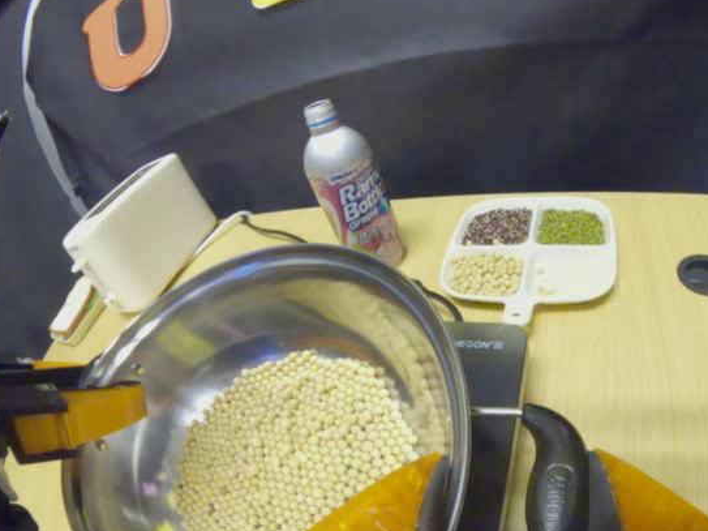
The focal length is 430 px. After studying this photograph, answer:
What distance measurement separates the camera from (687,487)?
0.150 meters

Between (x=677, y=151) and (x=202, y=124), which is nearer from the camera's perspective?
(x=677, y=151)

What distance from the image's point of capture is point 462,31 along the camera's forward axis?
442mm

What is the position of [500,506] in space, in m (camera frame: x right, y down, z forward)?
(0.061, 0.133, 0.164)

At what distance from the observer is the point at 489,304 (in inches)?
13.14

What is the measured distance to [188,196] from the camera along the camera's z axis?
651 mm

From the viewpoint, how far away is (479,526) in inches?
6.27

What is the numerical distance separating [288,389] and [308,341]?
0.038 meters

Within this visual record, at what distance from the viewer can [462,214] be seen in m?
0.468

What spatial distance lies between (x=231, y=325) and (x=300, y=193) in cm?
47.8

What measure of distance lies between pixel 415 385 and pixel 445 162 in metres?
0.460

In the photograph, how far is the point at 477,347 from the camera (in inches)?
9.92

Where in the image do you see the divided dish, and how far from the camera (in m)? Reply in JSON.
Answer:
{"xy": [528, 249], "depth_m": 0.359}

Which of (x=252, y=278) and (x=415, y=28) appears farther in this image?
(x=415, y=28)

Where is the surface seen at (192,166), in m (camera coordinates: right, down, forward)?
(-0.345, -0.224, 0.790)

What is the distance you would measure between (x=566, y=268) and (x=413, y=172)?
13.86 inches

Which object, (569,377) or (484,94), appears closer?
(569,377)

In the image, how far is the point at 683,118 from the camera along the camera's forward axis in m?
0.376
